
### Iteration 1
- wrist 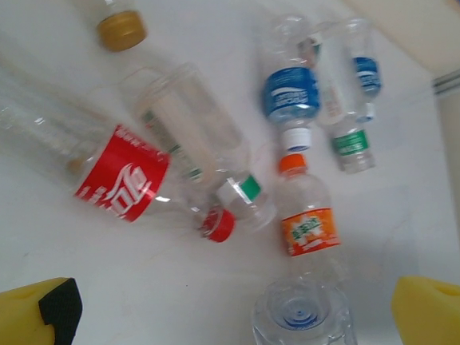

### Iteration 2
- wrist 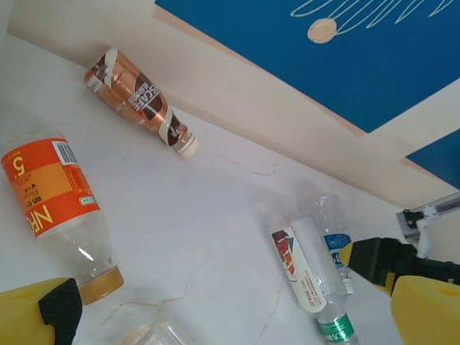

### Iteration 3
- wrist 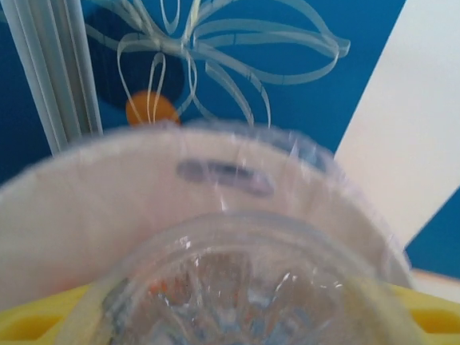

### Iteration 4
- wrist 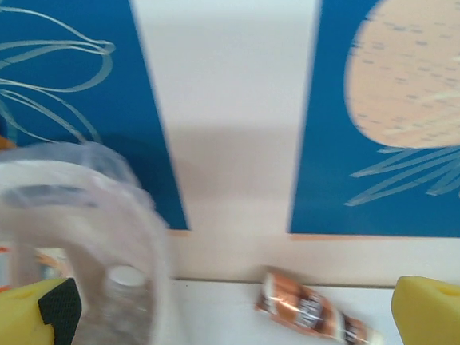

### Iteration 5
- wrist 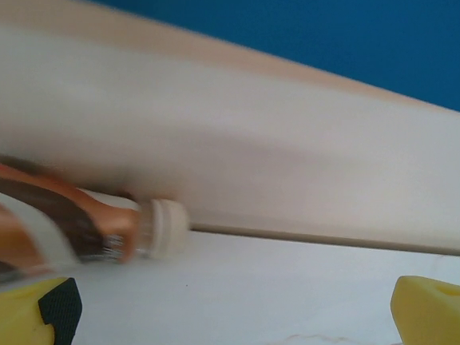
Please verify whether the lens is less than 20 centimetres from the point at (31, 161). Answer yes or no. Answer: yes
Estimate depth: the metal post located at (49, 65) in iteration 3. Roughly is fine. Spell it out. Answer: twenty-eight centimetres
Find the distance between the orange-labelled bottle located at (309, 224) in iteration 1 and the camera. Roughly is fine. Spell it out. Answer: thirty-three centimetres
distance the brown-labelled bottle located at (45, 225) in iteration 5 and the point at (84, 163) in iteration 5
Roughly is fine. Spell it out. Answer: three centimetres
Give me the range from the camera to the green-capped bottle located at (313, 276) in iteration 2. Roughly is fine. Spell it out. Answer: forty-two centimetres
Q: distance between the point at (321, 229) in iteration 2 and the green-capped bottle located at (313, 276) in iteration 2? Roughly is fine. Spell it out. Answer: eleven centimetres
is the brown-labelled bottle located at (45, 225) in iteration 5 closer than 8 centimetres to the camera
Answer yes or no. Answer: no
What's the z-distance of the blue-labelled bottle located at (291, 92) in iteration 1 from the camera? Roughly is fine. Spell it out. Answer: thirty-five centimetres
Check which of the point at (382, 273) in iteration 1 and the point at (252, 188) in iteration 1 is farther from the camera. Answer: the point at (382, 273) in iteration 1
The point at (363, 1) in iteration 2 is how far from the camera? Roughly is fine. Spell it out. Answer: thirty-seven centimetres
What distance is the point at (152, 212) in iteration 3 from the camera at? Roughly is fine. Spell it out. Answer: twenty-nine centimetres
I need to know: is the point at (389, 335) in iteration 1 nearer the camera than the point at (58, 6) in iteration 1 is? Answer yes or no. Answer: no
